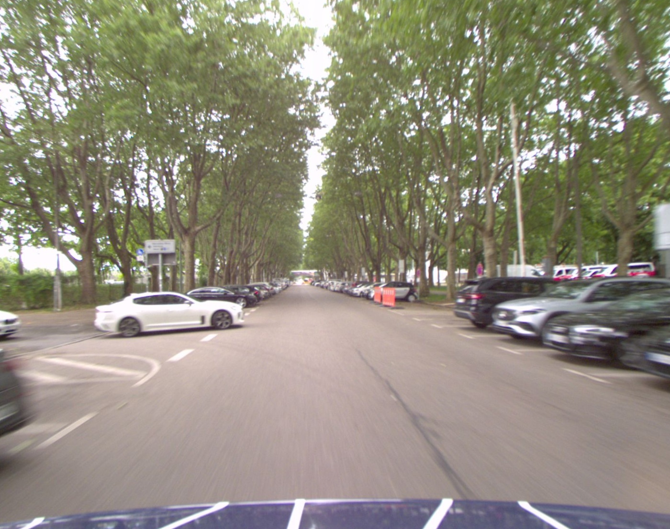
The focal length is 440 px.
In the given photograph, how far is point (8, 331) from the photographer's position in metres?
12.9

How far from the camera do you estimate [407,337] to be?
41.0 feet

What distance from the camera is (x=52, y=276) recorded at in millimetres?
26406

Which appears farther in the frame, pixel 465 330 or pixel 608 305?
pixel 465 330

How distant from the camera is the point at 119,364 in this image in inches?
355

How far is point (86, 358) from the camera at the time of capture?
10.2 meters

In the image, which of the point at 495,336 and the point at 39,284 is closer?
the point at 495,336

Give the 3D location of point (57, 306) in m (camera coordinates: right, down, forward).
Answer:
(-15.82, 2.39, 23.39)

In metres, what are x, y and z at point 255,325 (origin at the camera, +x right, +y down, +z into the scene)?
(-3.04, 2.33, 16.03)

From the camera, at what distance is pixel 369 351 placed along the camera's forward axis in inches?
392

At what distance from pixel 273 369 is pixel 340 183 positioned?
5528 cm

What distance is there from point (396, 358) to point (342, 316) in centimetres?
964

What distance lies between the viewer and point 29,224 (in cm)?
3319

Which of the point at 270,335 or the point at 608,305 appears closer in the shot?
the point at 608,305

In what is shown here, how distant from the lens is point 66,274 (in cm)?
2765

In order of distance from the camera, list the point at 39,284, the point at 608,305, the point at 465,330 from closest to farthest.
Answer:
the point at 608,305 < the point at 465,330 < the point at 39,284

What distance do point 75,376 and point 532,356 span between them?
9.41 m

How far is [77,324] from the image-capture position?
62.2 feet

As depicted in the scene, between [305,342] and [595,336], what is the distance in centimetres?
633

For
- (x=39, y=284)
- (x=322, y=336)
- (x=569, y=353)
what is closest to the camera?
(x=569, y=353)

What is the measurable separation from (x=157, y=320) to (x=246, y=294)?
1306cm

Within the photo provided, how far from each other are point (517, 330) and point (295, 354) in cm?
512

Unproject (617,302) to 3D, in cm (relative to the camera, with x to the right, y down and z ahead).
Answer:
(652, 92, 1073)
